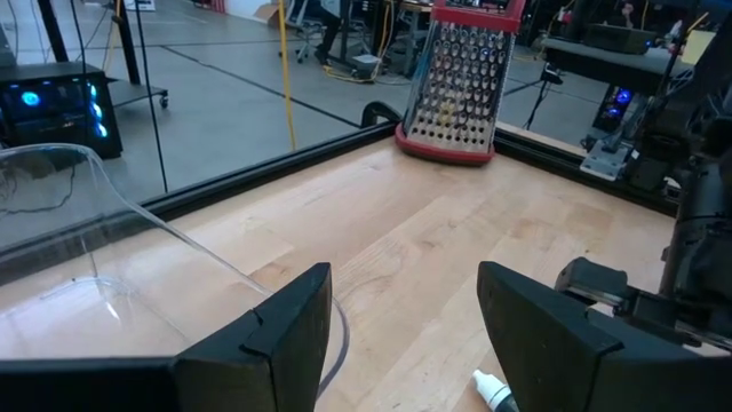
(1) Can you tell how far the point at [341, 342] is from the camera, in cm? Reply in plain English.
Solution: Close to 26.9 cm.
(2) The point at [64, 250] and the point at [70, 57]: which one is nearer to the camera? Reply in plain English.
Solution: The point at [64, 250] is closer.
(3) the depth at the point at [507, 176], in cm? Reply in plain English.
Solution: About 54.8 cm from the camera.
